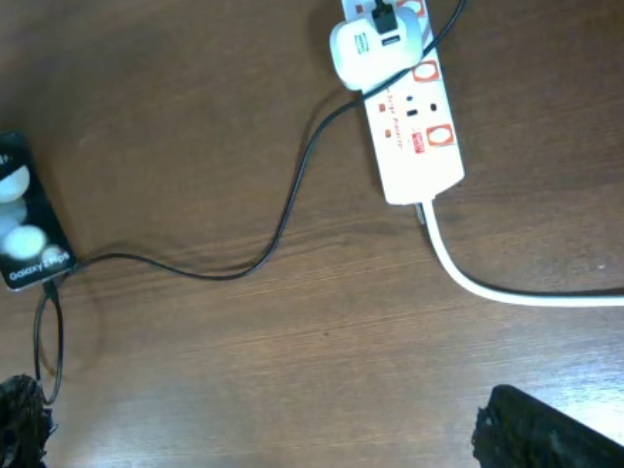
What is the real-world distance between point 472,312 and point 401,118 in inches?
6.92

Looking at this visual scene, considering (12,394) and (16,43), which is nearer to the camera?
(12,394)

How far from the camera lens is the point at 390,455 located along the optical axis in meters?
0.423

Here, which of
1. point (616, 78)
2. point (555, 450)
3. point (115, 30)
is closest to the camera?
point (555, 450)

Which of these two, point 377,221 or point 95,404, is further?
point 95,404

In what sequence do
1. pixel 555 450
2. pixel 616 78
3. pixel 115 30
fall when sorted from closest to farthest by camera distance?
pixel 555 450, pixel 616 78, pixel 115 30

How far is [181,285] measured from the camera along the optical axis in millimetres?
454

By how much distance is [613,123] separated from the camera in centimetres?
39.1

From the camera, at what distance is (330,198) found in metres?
0.429

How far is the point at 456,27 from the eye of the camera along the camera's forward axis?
410 mm

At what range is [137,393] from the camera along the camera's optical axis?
0.464m

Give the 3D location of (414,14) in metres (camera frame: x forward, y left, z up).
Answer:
(0.363, -0.078, 0.169)

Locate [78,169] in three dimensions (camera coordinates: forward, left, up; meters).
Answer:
(0.473, 0.250, 0.069)

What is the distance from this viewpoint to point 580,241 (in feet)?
1.299

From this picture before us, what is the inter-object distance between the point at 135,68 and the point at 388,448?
444 millimetres

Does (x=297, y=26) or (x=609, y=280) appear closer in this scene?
(x=609, y=280)

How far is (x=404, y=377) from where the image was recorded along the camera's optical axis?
42.0cm

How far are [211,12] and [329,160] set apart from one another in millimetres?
190

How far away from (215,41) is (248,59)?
0.039 metres

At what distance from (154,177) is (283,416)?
0.879ft

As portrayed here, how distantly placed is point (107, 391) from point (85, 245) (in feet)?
0.517

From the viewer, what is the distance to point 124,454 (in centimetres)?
46.8

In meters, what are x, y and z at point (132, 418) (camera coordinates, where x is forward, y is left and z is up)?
(0.465, 0.187, -0.194)
